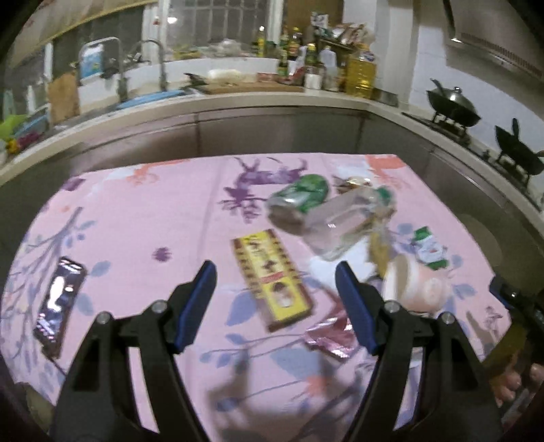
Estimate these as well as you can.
Compute the depth of the kitchen counter located at x=238, y=99 in camera coordinates.
Answer: Approx. 58 cm
From the camera, how far is the pink foil wrapper located at x=332, y=337?
Answer: Approx. 18 cm
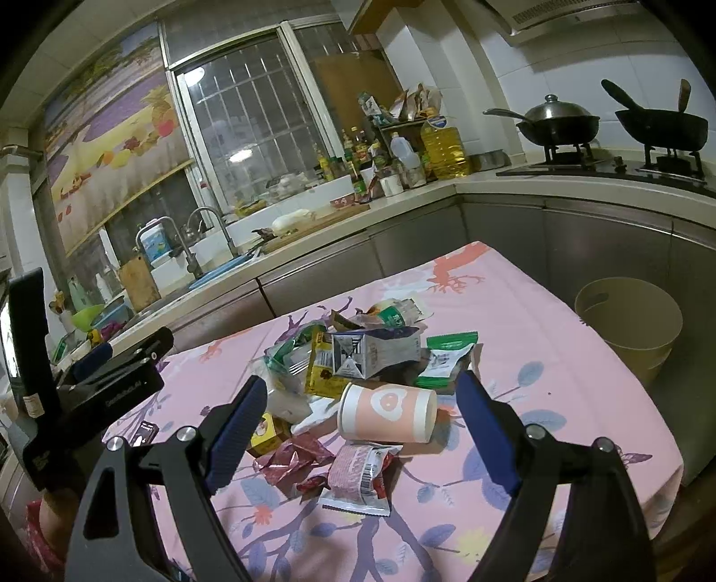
Compute the depth of the green sachet located at x=443, y=356 in camera coordinates.
Answer: Approx. 31 cm
From the camera, how far is the flattened milk carton located at x=372, y=352?
Answer: Approx. 26 cm
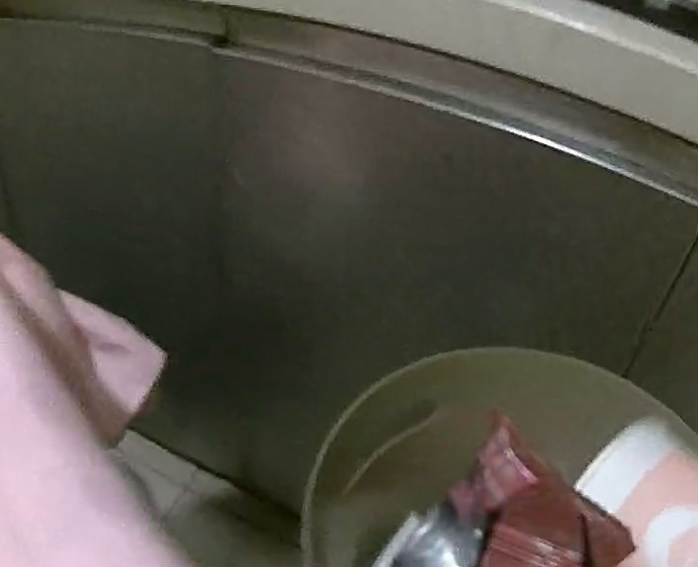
Compute the depth of the crumpled red wrapper located at x=533, y=520 in camera coordinates.
Answer: Approx. 12 cm
From the camera, how far is the surface at x=431, y=17?
Answer: Approx. 34 cm
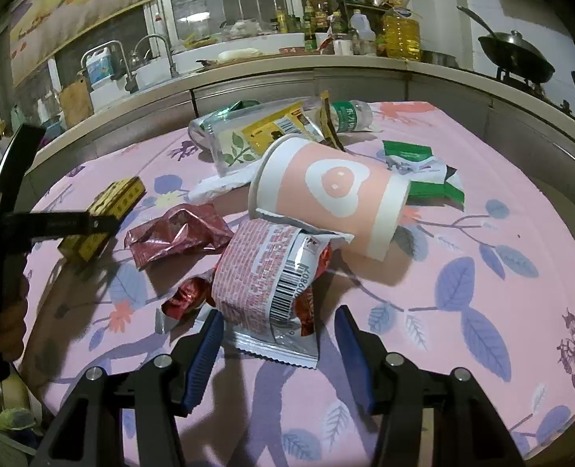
Compute the depth of the green packet located at x=423, y=169 in camera coordinates.
Answer: Approx. 18 cm
From the camera, how far is the crumpled dark red foil located at x=176, y=237?
Answer: Approx. 16 cm
